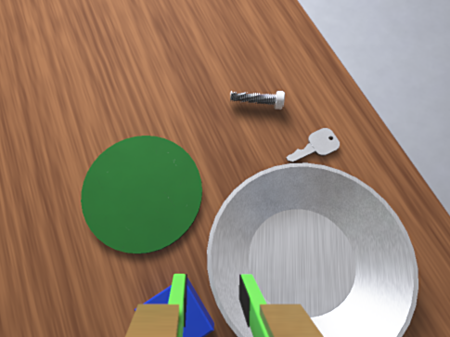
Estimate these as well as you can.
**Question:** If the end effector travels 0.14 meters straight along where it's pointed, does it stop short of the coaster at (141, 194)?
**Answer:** No

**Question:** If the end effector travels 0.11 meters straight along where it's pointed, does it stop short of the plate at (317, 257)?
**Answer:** No

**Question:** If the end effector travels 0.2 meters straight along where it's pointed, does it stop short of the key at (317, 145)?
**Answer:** No

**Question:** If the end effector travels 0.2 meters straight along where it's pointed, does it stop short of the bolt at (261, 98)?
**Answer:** No

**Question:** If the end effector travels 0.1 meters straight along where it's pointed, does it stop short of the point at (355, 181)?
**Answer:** No

